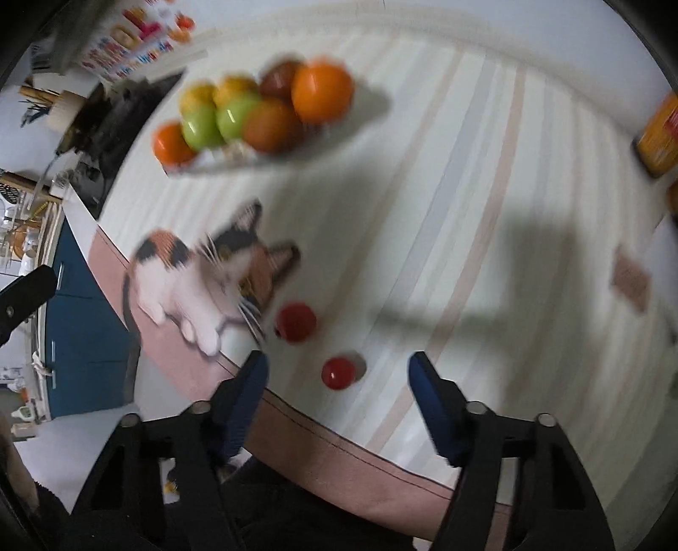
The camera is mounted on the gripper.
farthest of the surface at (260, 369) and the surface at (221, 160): the surface at (221, 160)
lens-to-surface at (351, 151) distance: 22.6 cm
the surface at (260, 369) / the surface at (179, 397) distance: 152.2 cm
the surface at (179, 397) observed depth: 120.3 cm
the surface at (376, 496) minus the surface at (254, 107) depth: -2.9 cm
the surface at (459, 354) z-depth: 18.1 cm
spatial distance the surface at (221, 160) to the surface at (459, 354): 31.3 cm
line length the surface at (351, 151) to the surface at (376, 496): 32.1 cm
